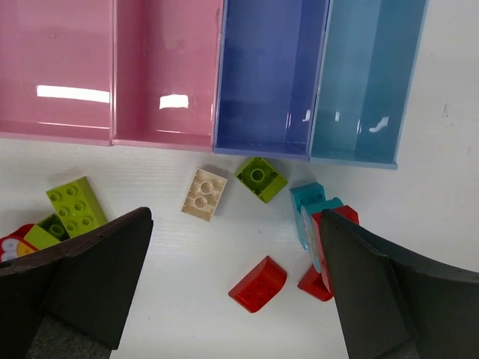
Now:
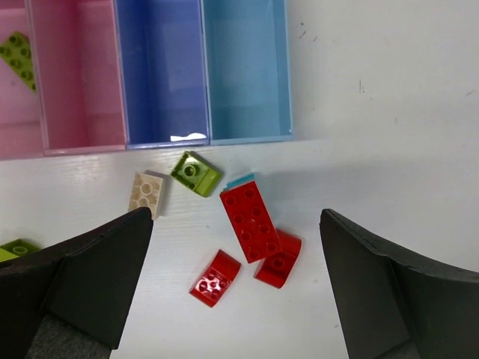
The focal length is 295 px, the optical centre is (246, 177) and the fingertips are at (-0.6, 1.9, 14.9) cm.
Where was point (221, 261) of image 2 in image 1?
[268, 268]
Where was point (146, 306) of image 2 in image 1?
[184, 305]
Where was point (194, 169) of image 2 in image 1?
[263, 174]
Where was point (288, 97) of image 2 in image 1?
[400, 122]
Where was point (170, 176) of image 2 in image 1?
[234, 176]
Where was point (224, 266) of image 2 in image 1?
[270, 273]
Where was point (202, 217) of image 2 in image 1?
[256, 222]
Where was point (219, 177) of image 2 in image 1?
[284, 184]
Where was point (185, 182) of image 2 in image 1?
[252, 187]
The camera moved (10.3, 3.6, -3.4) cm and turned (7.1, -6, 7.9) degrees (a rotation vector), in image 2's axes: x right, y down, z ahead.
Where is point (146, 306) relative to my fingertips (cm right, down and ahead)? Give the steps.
In image 1: (184, 305)
Lens distortion: small
With the camera's turn undone = (184, 305) rotated by (-7.1, 6, -7.9) degrees = (234, 355)
Disparity in x = 234 − 146 = 88 px
Pixels from centre = 234 − 246 = -12 px
Depth = (focal length × move right − pixels from centre × move ahead) ÷ disparity = (295 × 10.3 − (-12) × (-3.4)) ÷ 88 = (3038.5 − 40.8) ÷ 88 = 2997.7 ÷ 88 = 34.1 cm
Right of the camera ≈ -11.7 cm
Down from the camera ≈ 15.1 cm
Offset = (right, down, depth) − fingertips = (-11.7, 15.1, 34.1) − (-0.6, 1.9, 14.9) = (-11.1, 13.2, 19.2) cm
Between the fingers? no
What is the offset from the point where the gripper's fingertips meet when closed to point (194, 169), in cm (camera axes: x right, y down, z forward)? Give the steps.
In image 1: (263, 174)
Lens distortion: small
With the camera's turn undone = (263, 174) rotated by (-7.1, 6, -7.9) degrees = (296, 206)
Disparity in x = 296 − 194 = 102 px
Pixels from centre = 296 − 246 = 50 px
Depth = (focal length × move right − pixels from centre × move ahead) ÷ disparity = (295 × 10.3 − 50 × (-3.4)) ÷ 102 = (3038.5 − (-170)) ÷ 102 = 3208.5 ÷ 102 = 31.5 cm
Right of the camera = (x − centre x) × depth ÷ focal length = (194 − 246) × 31.5 ÷ 295 = -5.6 cm
Down from the camera = (y − centre y) × depth ÷ focal length = (169 − 177) × 31.5 ÷ 295 = -0.9 cm
Offset = (right, down, depth) − fingertips = (-5.6, -0.9, 31.5) − (-0.6, 1.9, 14.9) = (-5.0, -2.8, 16.6) cm
Between the fingers? no
